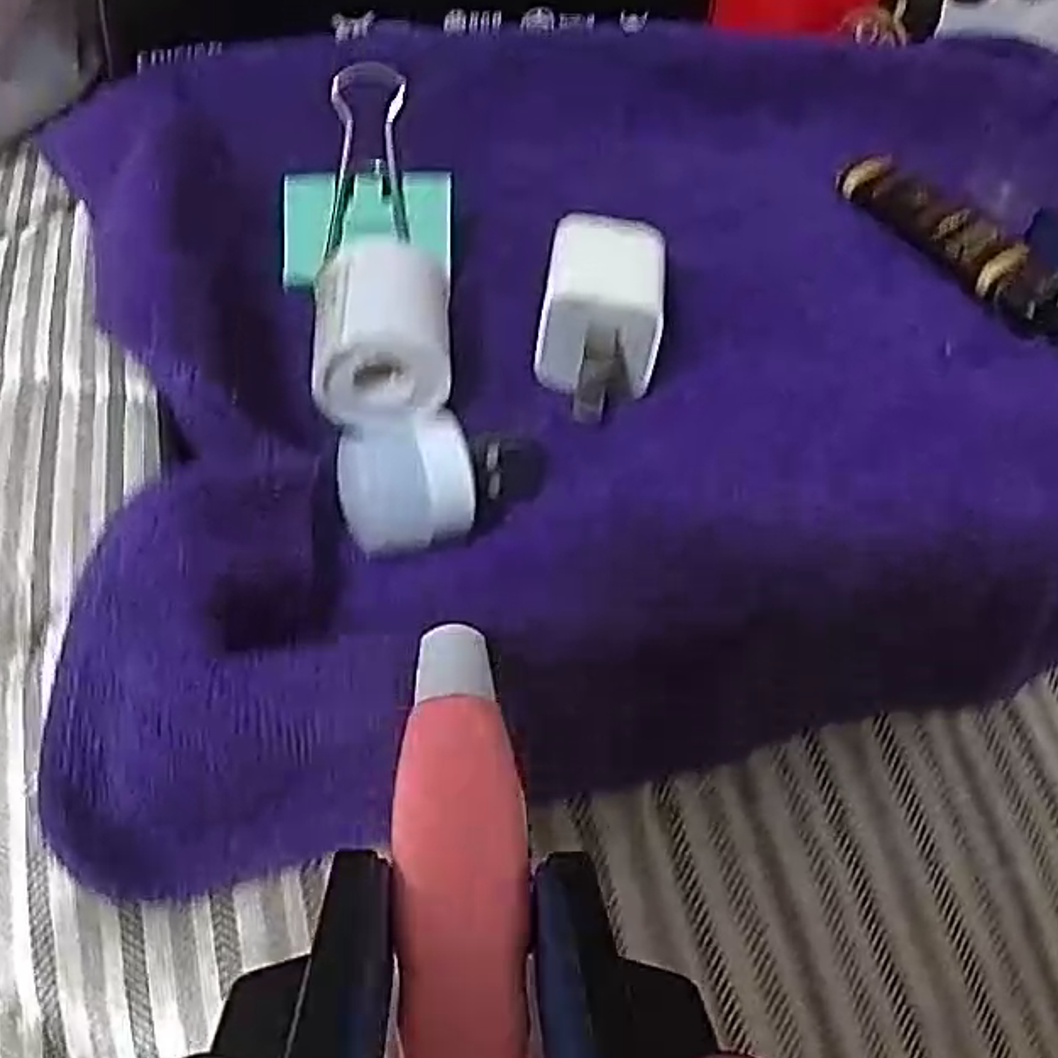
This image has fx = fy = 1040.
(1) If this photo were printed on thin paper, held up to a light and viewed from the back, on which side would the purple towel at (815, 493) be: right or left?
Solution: left
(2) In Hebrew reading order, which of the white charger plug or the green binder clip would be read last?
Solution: the green binder clip
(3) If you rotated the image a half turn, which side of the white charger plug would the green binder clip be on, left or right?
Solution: right
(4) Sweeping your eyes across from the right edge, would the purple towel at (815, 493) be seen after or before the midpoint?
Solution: before
